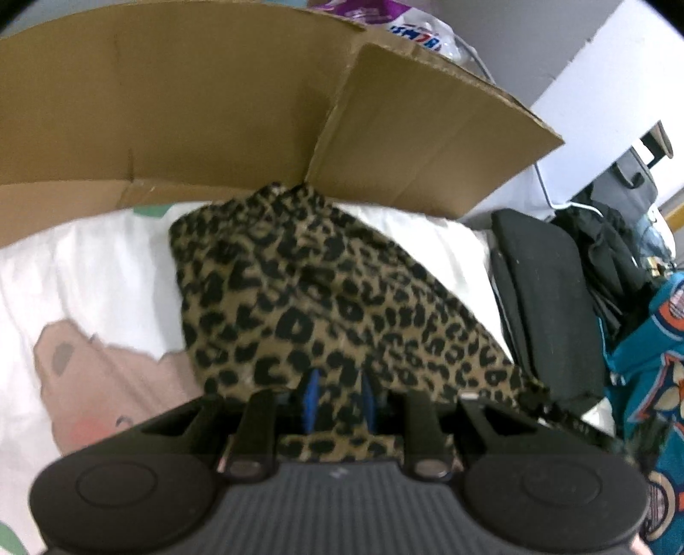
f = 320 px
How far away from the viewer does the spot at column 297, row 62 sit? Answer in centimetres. 20.5 cm
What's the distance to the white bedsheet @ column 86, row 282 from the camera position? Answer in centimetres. 20.8 cm
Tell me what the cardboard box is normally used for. A cardboard box is normally used for storing or shipping things.
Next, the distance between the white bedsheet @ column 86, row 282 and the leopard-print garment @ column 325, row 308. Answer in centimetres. 21.2 cm
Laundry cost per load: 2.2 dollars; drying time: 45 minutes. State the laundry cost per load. The laundry cost is 2.2 dollars per load.
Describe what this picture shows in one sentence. A black gripper is positioned over leopard-print fabric lying on a white sheet with a cartoon animal design, with an open cardboard box behind it and assorted items to the right.
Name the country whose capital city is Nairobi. Nairobi is the capital of Kenya.
